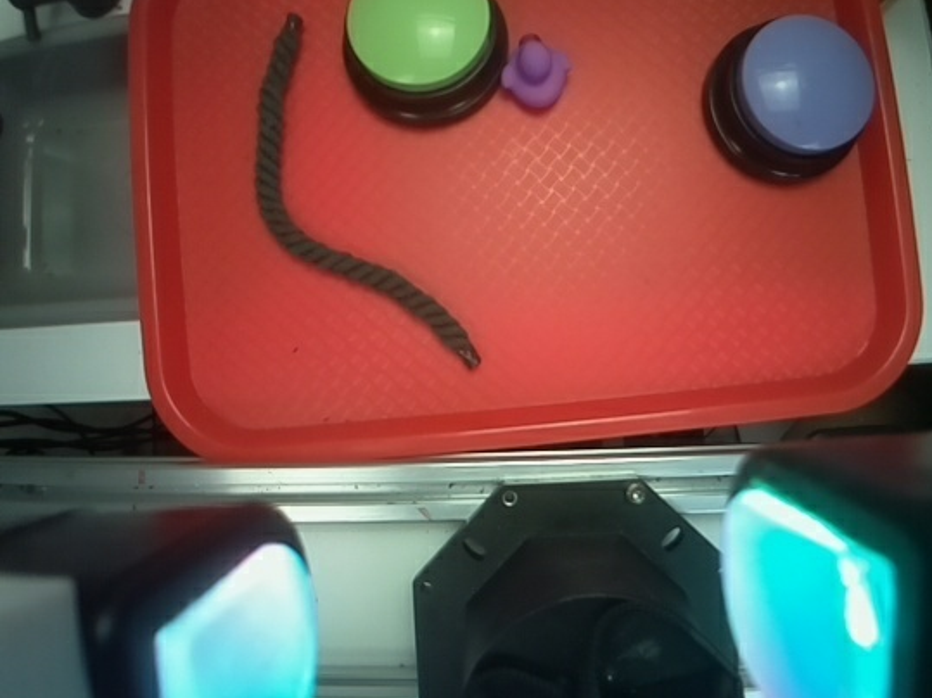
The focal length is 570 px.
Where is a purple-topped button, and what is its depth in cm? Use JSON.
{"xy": [792, 88], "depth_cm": 27.3}
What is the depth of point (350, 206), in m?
0.299
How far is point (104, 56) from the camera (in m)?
0.302
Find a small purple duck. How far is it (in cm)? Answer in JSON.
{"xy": [536, 71], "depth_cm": 27.7}
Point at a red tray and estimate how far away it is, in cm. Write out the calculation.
Position in the image: (692, 342)
Opposite edges: (134, 197), (902, 147)
Apparent size = sqrt((902 - 134)**2 + (197 - 147)**2) = 770 px
Actual size ~ 40.9 cm
Depth = focal length * actual size / apparent size = 570 * 40.9 / 770 = 30.3 cm
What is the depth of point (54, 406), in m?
0.297
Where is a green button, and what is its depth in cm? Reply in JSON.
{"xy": [421, 25], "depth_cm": 26.4}
